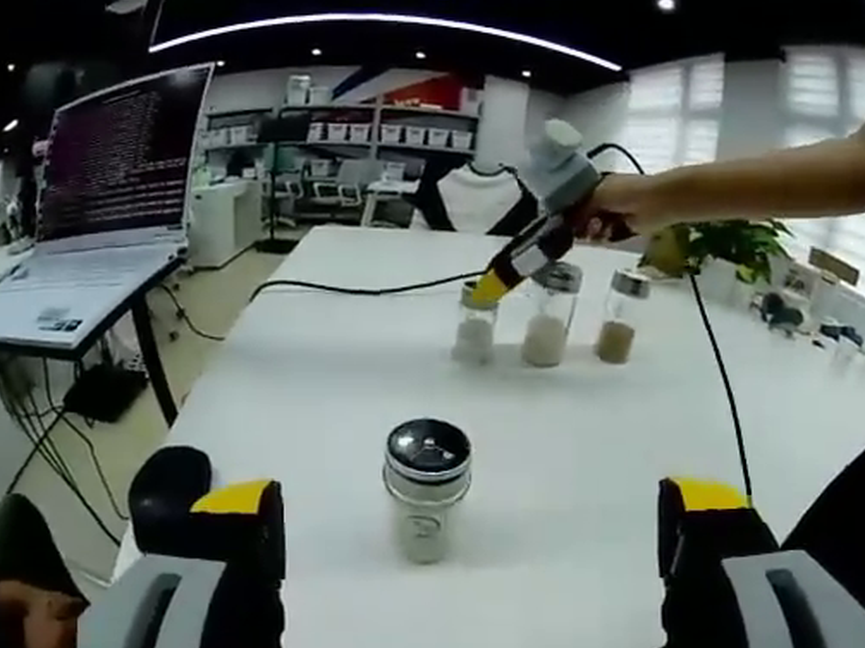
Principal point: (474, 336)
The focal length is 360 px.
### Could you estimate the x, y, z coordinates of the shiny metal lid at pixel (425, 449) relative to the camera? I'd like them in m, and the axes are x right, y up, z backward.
(-0.024, -0.060, -0.171)

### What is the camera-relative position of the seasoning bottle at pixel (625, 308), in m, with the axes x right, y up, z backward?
(0.199, 0.025, -0.449)

